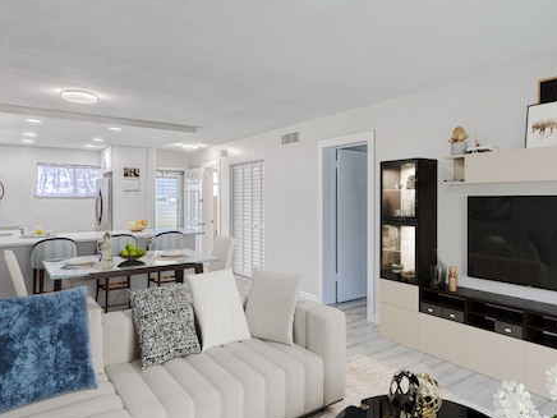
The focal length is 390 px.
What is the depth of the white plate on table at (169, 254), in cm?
467.6
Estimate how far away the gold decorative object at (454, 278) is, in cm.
359.2
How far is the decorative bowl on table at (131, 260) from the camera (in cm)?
429.7
